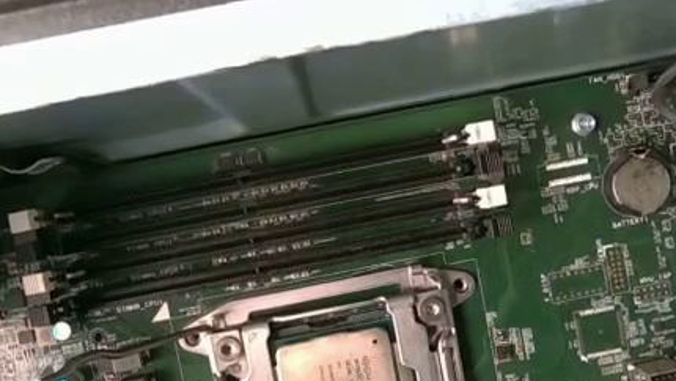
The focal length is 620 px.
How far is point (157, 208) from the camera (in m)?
0.212
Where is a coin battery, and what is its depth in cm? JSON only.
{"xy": [634, 181], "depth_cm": 21.1}
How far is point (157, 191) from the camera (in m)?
0.212
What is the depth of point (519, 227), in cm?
21.6
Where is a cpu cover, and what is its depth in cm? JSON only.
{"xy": [445, 351], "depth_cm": 20.9}
